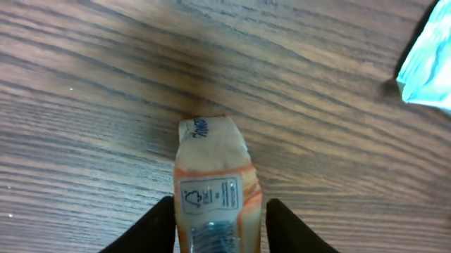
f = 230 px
Input: If one arm comes in from the left edge of the photo and another from the right, which arm is farther from the teal packet at pixel <423, 79>, left or right?
Output: Left
Input: In a mirrored, selfie-style preview of this shot, which way from the teal packet at pixel <423, 79> is the barcode at pixel <215, 239>: left or right?
Output: Right
Input: If you spun the picture half a turn, which of the teal packet at pixel <423, 79> or the barcode at pixel <215, 239> would sit higher in the frame?
Output: The barcode
